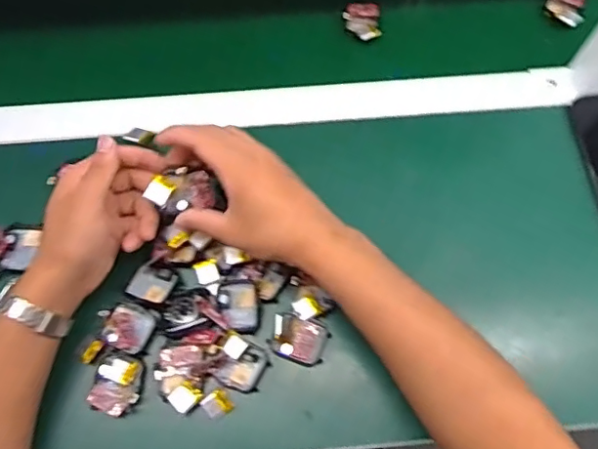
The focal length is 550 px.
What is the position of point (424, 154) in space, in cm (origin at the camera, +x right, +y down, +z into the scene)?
(14.1, -7.8, 62.3)

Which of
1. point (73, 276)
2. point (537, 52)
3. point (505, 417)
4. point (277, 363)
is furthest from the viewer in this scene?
point (537, 52)

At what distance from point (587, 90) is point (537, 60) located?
0.210 ft

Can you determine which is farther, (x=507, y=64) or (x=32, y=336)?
(x=507, y=64)

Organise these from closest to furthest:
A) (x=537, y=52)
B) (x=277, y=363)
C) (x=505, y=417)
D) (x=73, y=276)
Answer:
(x=505, y=417), (x=73, y=276), (x=277, y=363), (x=537, y=52)

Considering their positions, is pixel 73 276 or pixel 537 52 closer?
pixel 73 276

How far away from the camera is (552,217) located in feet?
1.950

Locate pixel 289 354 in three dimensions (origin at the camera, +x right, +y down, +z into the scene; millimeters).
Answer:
(-8, 106, 452)

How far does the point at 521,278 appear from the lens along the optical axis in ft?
2.006

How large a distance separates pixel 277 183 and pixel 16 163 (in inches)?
11.23

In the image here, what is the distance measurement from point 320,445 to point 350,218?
0.934 feet

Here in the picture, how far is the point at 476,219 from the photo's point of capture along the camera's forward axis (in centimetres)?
62.7

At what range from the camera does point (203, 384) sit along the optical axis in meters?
0.448

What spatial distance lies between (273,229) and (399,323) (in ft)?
0.372

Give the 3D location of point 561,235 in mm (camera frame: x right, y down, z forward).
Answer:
(279, 12, 591)

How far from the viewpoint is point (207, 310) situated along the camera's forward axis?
453mm

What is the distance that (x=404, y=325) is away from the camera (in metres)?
0.392

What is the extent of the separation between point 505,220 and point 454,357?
278mm

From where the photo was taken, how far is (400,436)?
17.21 inches

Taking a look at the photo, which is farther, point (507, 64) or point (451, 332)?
point (507, 64)

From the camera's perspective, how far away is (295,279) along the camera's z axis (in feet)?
1.529

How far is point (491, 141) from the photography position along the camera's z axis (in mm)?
602

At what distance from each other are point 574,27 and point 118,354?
1.776 feet
